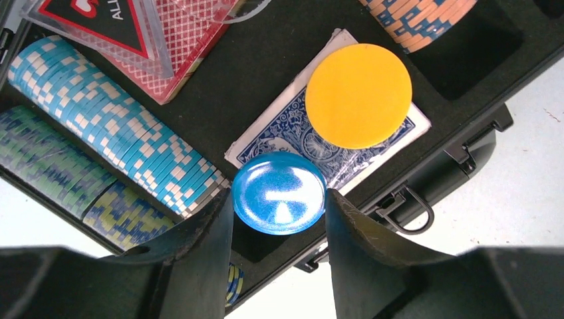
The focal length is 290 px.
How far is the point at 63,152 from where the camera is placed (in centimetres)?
16.9

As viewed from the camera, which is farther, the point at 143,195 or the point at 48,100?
the point at 143,195

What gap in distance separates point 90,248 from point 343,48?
295 mm

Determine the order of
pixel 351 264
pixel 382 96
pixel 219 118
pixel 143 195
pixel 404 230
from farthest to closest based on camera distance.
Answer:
1. pixel 404 230
2. pixel 143 195
3. pixel 219 118
4. pixel 382 96
5. pixel 351 264

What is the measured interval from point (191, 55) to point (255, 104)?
39 mm

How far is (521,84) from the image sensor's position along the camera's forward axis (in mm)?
137

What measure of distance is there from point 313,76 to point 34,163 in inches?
6.57

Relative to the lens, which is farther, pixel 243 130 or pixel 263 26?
pixel 243 130

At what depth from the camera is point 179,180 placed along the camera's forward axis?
6.21 inches

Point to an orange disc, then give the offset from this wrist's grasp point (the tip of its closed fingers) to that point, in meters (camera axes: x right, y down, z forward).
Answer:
(359, 95), offset (0.037, -0.048, -0.016)

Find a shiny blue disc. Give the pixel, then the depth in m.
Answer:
(279,193), 0.143 m

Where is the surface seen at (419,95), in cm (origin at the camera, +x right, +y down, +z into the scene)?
(6.9, -3.3, 14.4)

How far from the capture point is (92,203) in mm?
173

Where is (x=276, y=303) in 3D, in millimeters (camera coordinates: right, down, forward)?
(-7, 142, 283)

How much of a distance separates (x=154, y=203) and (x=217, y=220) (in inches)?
4.05

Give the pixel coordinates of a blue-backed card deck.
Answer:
[287,127]

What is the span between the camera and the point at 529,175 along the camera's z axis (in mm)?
211

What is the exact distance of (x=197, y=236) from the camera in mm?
85

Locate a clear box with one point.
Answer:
(157, 48)

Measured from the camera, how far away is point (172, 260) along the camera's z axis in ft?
0.201

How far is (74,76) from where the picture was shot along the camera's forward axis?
0.476 feet
